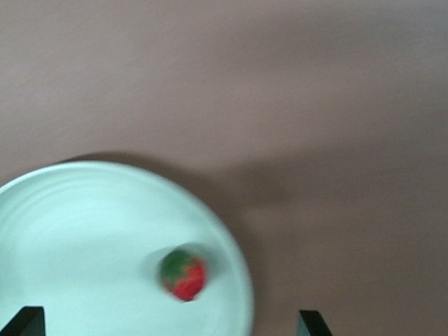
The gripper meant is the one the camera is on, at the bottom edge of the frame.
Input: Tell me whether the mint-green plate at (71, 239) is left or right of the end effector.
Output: left
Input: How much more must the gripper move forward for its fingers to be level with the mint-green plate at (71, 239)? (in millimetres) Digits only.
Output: 124
